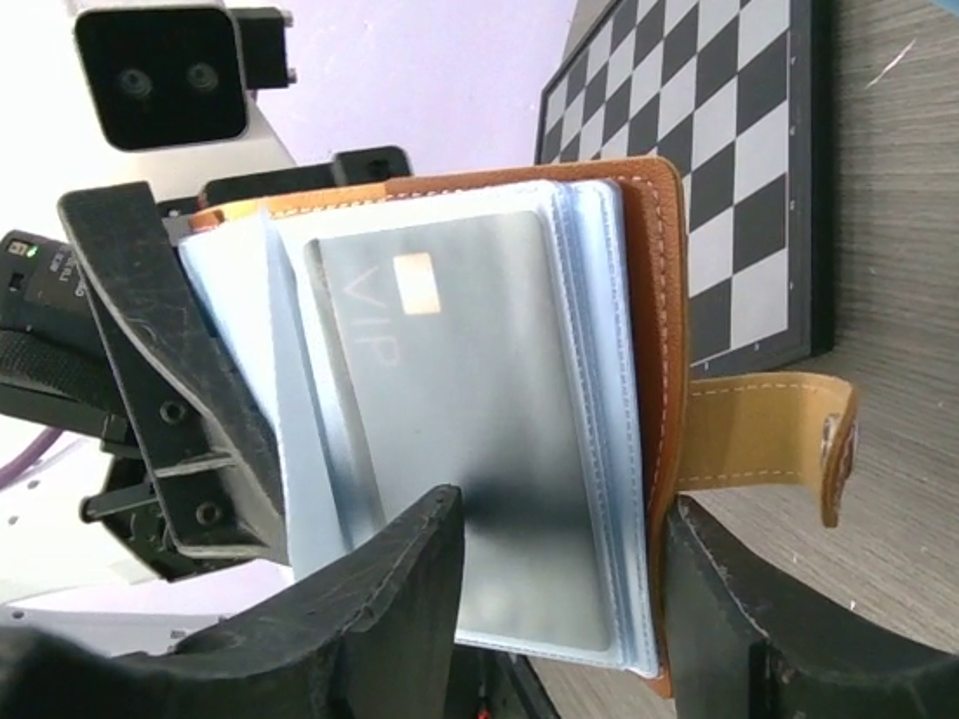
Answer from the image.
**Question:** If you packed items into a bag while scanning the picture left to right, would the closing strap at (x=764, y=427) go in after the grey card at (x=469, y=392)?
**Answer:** yes

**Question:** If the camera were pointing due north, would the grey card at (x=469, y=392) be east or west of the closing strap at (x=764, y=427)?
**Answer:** west

